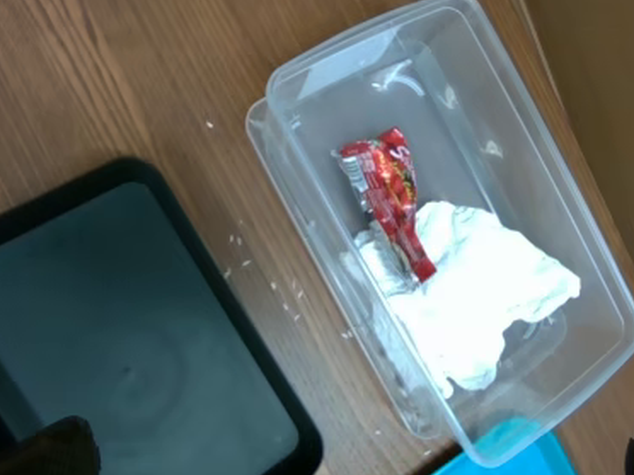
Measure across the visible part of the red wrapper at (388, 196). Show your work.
Actual size: about 12.3 cm
Edge pixels: (369, 140), (416, 277)
Size in pixels = sqrt((416 - 369)^2 + (277 - 140)^2) = 145 px
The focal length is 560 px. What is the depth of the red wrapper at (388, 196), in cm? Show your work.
Distance from the camera = focal length * actual size / size in pixels = 560 * 12.3 / 145 = 47.5 cm
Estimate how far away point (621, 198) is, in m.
0.57
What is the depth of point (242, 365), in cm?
43.8
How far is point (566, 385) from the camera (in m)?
0.45
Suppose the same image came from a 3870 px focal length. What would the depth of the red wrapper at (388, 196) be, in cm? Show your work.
Distance from the camera = focal length * actual size / size in pixels = 3870 * 12.3 / 145 = 328.3 cm
